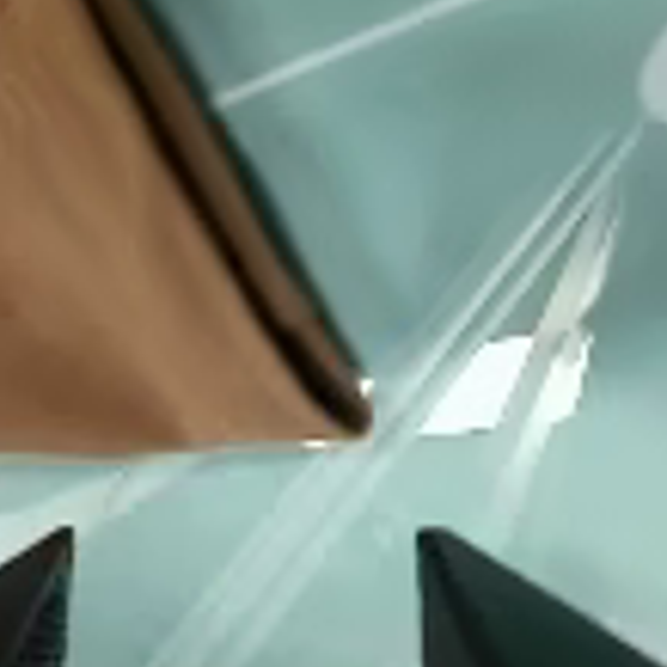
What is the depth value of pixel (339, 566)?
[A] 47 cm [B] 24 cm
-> B
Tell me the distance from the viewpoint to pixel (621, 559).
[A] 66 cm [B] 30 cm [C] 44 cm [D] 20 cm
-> D
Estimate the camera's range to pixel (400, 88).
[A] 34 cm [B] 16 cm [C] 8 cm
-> B
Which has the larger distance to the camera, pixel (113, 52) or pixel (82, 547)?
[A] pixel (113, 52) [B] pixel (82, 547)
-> B
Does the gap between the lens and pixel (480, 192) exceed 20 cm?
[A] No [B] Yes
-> A
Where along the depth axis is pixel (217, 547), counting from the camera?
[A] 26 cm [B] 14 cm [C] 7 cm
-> A
